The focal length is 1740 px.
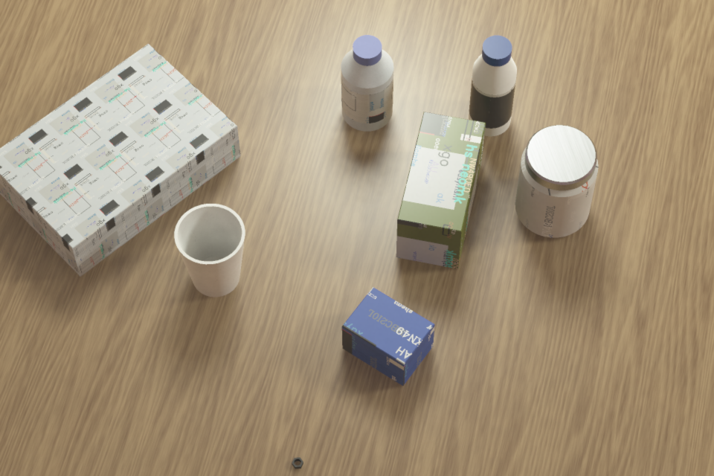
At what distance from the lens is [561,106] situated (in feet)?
6.169

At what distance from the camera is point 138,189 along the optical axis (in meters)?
1.760

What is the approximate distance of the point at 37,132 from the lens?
70.71 inches

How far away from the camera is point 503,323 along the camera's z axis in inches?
68.73

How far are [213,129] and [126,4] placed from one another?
24.5 centimetres

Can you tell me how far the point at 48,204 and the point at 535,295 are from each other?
1.642ft

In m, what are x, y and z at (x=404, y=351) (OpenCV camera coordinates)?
(0.045, 0.109, 1.675)

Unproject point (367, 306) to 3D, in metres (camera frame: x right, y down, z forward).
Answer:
(0.010, 0.067, 1.701)

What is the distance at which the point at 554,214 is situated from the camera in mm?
1751

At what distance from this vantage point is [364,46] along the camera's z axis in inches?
70.14

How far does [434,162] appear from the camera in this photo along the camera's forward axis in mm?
1755

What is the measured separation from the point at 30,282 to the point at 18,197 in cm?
8.7

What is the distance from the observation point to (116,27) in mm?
1938

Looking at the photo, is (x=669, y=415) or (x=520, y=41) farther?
(x=520, y=41)

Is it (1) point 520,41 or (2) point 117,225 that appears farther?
(1) point 520,41

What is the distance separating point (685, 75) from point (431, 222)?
375 millimetres

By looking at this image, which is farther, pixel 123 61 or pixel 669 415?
pixel 123 61
